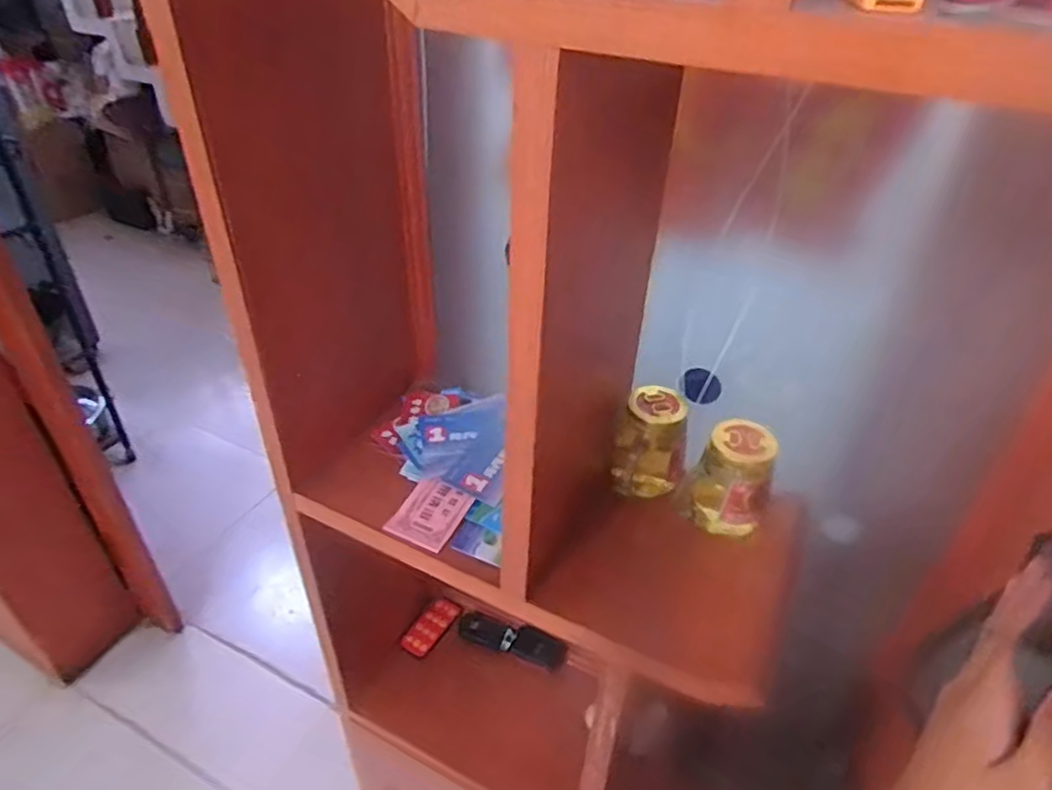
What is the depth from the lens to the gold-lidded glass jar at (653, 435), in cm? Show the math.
Edge pixels: (655, 384), (641, 498)
Physical span across the line of sight ~ 9.6 cm
Span in pixels = sqrt((655 - 641)**2 + (498 - 384)**2) = 115 px
Focal length ~ 660 px
Depth = focal length * physical span / span in pixels = 660 * 9.6 / 115 = 55.1 cm
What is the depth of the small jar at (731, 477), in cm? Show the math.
Edge pixels: (753, 421), (710, 533)
Physical span across the line of sight ~ 9.5 cm
Span in pixels = sqrt((753 - 710)**2 + (533 - 421)**2) = 120 px
Depth = focal length * physical span / span in pixels = 660 * 9.5 / 120 = 52.2 cm
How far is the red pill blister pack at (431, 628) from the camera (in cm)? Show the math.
Edge pixels: (451, 601), (408, 653)
Physical span across the line of sight ~ 9.0 cm
Span in pixels = sqrt((451 - 408)**2 + (653 - 601)**2) = 67 px
Depth = focal length * physical span / span in pixels = 660 * 9.0 / 67 = 88.7 cm
